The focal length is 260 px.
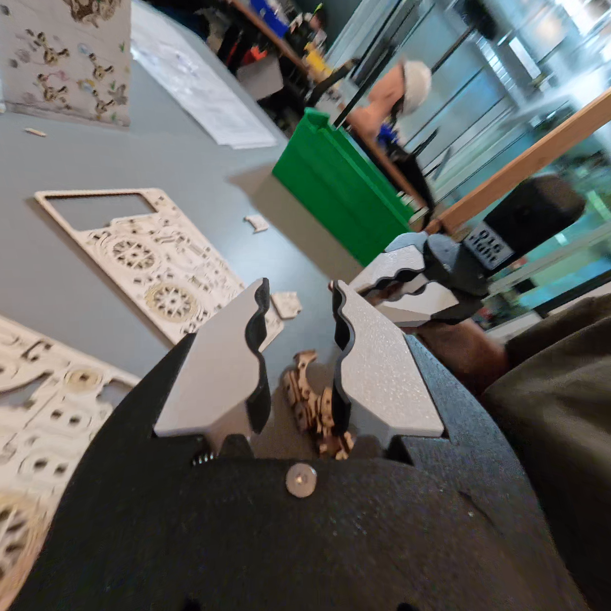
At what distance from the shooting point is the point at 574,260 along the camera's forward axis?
3.66m

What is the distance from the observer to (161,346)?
0.516 feet

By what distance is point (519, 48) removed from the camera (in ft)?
11.75

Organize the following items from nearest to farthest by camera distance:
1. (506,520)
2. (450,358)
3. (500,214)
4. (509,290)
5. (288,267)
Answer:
(506,520)
(500,214)
(288,267)
(450,358)
(509,290)

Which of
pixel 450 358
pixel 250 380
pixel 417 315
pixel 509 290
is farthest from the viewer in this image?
pixel 509 290

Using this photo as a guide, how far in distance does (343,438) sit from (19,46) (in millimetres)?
337

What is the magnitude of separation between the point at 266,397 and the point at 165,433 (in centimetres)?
3.0

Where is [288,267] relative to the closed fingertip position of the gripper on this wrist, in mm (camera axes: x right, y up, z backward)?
(-21, 30, -150)

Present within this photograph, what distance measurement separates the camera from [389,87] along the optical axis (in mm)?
1370

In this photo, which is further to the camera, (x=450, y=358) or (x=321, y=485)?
(x=450, y=358)

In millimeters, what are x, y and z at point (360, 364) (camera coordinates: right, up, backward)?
(17, -19, -81)

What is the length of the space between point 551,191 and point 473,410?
0.20 m

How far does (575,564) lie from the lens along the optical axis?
6.53 inches

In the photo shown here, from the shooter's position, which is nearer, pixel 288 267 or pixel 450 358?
pixel 288 267

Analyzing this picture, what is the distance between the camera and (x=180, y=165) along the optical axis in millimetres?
267

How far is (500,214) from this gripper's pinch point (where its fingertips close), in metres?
0.18

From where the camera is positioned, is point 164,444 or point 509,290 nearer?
point 164,444

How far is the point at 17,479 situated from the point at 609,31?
16.154 ft

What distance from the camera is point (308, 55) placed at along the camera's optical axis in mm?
2958

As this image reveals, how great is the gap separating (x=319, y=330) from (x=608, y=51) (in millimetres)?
4264

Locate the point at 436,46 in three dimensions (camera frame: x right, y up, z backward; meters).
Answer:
(2.348, 4.630, -4.585)

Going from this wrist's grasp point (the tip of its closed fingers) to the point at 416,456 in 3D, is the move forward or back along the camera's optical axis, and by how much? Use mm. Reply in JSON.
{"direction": "back", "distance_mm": 95}

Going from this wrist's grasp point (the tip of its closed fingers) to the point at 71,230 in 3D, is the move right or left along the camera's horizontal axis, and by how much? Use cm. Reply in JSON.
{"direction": "left", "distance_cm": 14.2}

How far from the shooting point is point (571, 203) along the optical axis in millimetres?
176

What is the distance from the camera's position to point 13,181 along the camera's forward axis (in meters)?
0.15

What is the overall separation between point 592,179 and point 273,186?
6.04 meters

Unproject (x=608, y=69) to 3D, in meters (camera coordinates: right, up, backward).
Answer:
(2.880, 2.237, -2.433)
